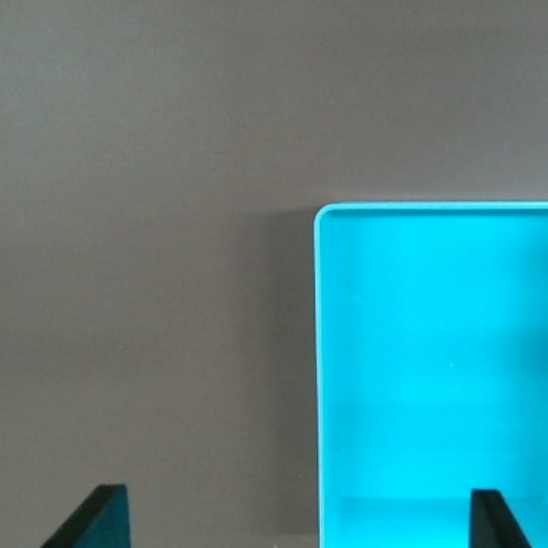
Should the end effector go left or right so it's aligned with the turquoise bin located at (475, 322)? right
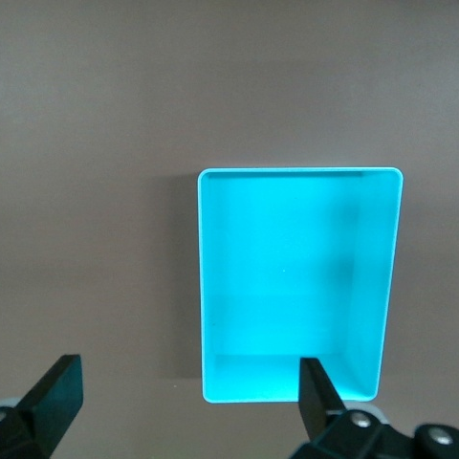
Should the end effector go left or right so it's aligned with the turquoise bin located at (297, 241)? right
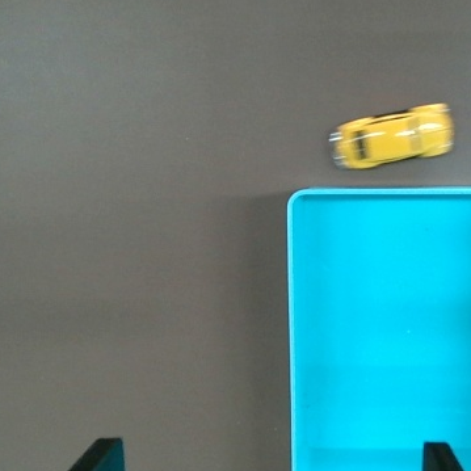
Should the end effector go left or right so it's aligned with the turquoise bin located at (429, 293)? right
